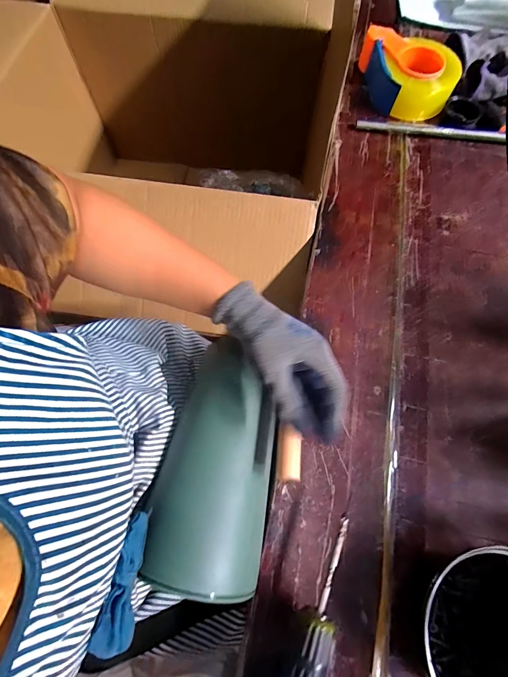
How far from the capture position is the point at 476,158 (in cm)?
57.2

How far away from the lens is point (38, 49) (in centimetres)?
80.1

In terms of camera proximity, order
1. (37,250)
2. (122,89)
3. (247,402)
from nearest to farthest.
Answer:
1. (37,250)
2. (247,402)
3. (122,89)

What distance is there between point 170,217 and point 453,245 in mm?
428

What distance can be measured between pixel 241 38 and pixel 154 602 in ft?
3.479

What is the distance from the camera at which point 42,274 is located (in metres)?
0.209

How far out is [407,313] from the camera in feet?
1.511

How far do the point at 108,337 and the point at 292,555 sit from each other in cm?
33.1

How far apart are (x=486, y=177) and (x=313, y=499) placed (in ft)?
1.894

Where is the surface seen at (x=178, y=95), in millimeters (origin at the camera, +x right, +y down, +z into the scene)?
(-225, -722, 1001)

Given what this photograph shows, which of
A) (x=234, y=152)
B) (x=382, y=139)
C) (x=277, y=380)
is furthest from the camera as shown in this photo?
(x=234, y=152)

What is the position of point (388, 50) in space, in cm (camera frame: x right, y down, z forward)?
(23.0, -49.0, 57.3)

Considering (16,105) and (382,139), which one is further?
(16,105)

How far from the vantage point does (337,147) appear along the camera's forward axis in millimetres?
569

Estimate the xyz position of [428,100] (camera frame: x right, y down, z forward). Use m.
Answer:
(0.300, -0.410, 0.580)

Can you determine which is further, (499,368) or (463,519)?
(499,368)

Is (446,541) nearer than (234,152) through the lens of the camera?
Yes

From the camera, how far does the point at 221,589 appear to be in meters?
0.298

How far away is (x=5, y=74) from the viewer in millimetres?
925

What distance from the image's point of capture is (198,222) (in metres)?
0.524

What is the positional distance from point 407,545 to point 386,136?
62.0 centimetres

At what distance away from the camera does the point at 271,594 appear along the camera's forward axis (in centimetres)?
34.1

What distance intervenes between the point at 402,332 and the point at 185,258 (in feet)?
0.983
